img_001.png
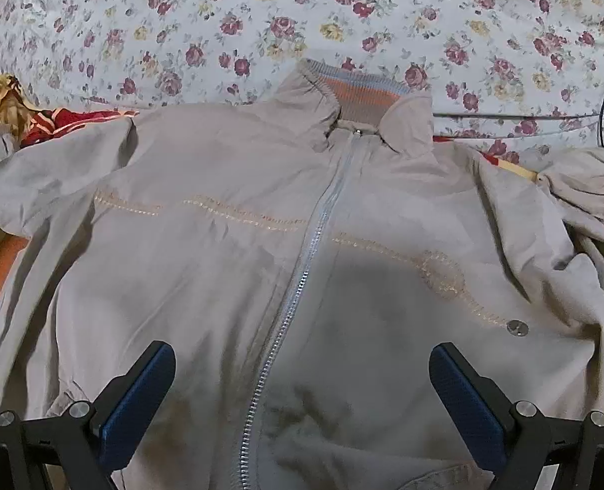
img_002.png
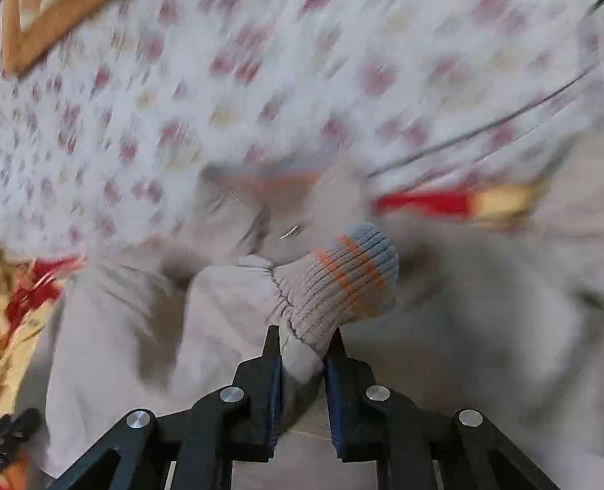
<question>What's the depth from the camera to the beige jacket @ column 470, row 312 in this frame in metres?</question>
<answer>0.143 metres.</answer>
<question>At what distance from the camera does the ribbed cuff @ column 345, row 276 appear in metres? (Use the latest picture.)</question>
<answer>0.103 metres.</answer>
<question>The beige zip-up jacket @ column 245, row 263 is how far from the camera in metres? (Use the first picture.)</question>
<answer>0.180 metres.</answer>
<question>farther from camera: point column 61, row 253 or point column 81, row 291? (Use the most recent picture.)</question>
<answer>Point column 61, row 253.</answer>
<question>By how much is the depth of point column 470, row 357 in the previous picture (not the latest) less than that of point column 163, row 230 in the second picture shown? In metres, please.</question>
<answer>0.175 metres.</answer>
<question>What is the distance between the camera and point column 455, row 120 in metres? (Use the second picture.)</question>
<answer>0.221 metres.</answer>
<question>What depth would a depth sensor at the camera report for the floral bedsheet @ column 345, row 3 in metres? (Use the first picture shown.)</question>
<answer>0.265 metres.</answer>
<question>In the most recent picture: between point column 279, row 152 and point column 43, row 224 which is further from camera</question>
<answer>Point column 43, row 224.</answer>
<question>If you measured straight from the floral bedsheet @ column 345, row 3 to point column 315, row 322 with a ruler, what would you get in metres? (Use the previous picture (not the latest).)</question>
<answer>0.335 metres.</answer>
